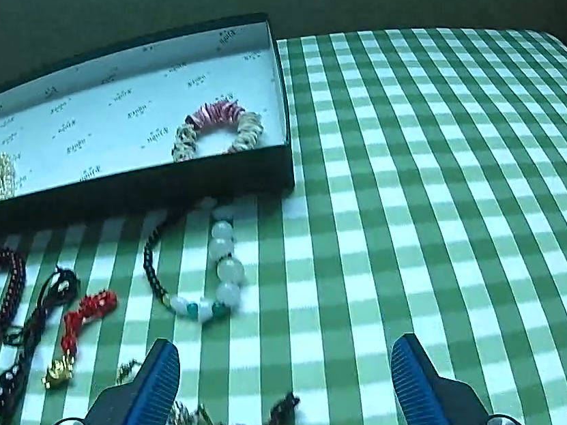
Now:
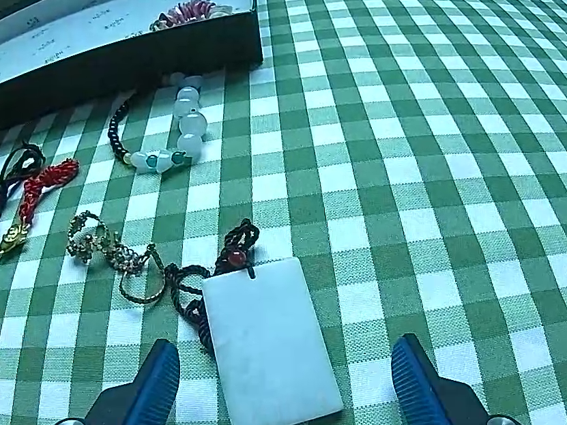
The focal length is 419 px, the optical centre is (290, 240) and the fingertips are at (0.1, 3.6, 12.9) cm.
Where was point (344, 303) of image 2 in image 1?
out of view
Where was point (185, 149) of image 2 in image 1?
[224, 300]
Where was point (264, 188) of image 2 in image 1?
[301, 348]
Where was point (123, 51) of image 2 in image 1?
[154, 176]
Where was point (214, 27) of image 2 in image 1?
[247, 159]
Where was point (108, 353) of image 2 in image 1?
out of view
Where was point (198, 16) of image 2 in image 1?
[226, 122]
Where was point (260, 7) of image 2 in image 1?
[289, 108]
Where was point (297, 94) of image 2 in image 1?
[330, 234]
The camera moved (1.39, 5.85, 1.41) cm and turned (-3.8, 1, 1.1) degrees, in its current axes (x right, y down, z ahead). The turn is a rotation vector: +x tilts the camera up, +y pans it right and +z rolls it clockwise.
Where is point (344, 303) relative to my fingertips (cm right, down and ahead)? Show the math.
Match in image 1: out of view, so can't triangulate
Depth ≈ 14.3 cm
Right of the camera = (x - centre x) × depth / focal length = (344 - 290) × 14.3 / 419 = 1.8 cm
Down from the camera = (y - centre y) × depth / focal length = (303 - 240) × 14.3 / 419 = 2.2 cm
From the fingertips = (right, down, depth) - fingertips = (1.8, 2.2, 14.3) - (0.1, 3.6, 12.9) = (1.7, -1.4, 1.4) cm
Between the fingers? no
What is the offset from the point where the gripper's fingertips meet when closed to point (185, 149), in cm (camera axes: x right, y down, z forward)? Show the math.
Match in image 1: (224, 300)
Lens distortion: small
Corrected for the turn = (224, 300) rotated by (3.8, -1, -1.1) degrees = (218, 273)
Parallax in y = 273 - 149 = 124 px
Pixels from centre = 273 - 240 = 33 px
Depth = (focal length × move down - pixels from centre × move ahead) / parallax = (419 × 5.85 - 33 × 1.41) / 124 = (2451.15 - 46.53) / 124 = 2404.62 / 124 = 19.4 cm
Right of the camera ≈ -5.1 cm
Down from the camera ≈ -4.4 cm
From the fingertips = (right, down, depth) - fingertips = (-5.1, -4.4, 19.4) - (0.1, 3.6, 12.9) = (-5.2, -8.0, 6.5) cm
Between the fingers? no
